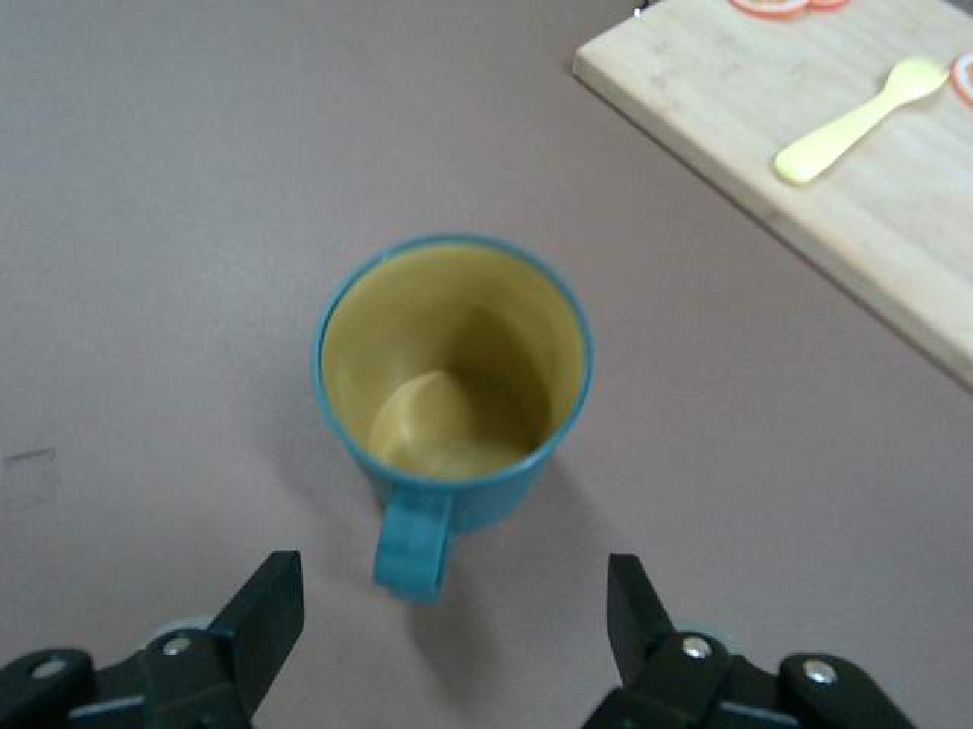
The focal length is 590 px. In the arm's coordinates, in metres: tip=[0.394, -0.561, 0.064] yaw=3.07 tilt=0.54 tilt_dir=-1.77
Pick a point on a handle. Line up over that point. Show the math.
Handle: at (417, 530)
Spot straight below the gripper: (452, 611)
Error right in the image ~ -0.010 m
Error up in the image ~ 0.015 m
Image right, in the arm's axes = (cos(yaw), sin(yaw)) = (cos(3.07), sin(3.07)) = (-0.997, 0.072)
Image up, in the arm's axes = (-sin(yaw), cos(yaw)) = (-0.072, -0.997)
Move = error right * image right + error up * image up = -0.010 * (-0.997, 0.072) + 0.015 * (-0.072, -0.997) = (0.009, -0.016) m
Goal = tip + move = (0.394, -0.561) + (0.009, -0.016) = (0.403, -0.577) m
Distance to move = sqrt(0.009**2 + (-0.016)**2) = 0.018 m
Lined up before moving (within 0.02 m)? 0.018 < 0.02, so yes
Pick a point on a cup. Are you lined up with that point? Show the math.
Cup: at (450, 353)
Spot straight below the gripper: (452, 611)
Error right in the image ~ -0.002 m
Error up in the image ~ 0.102 m
Image right, in the arm's axes = (cos(yaw), sin(yaw)) = (cos(3.07), sin(3.07)) = (-0.997, 0.072)
Image up, in the arm's axes = (-sin(yaw), cos(yaw)) = (-0.072, -0.997)
Move = error right * image right + error up * image up = -0.002 * (-0.997, 0.072) + 0.102 * (-0.072, -0.997) = (-0.005, -0.102) m
Goal = tip + move = (0.394, -0.561) + (-0.005, -0.102) = (0.389, -0.663) m
Distance to move = sqrt((-0.005)**2 + (-0.102)**2) = 0.102 m
Lined up (within 0.02 m)? 0.102 >= 0.02, so no
